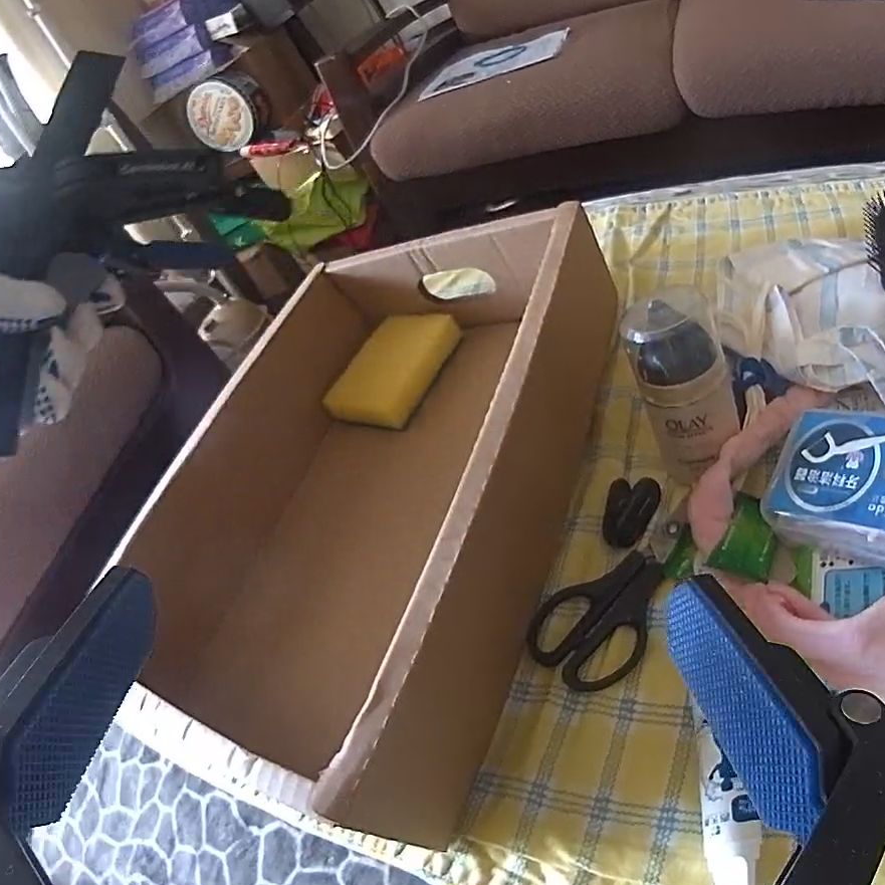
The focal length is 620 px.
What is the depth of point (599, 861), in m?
0.188
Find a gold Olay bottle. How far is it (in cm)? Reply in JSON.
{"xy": [688, 390], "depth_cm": 26.9}
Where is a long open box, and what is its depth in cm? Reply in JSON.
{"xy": [326, 520], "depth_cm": 41.3}
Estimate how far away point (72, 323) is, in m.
0.265
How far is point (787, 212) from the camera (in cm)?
41.3
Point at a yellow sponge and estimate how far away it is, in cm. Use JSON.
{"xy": [394, 370], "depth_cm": 45.5}
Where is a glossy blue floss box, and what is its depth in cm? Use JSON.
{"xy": [864, 485], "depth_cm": 20.0}
